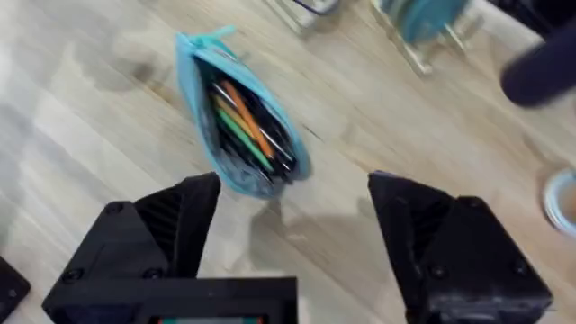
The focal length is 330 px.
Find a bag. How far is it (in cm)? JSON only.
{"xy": [204, 58], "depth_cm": 36.4}
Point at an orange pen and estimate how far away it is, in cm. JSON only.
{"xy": [247, 116], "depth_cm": 40.4}
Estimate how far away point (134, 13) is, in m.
0.481
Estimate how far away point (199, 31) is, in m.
0.476
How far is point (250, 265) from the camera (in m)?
0.421
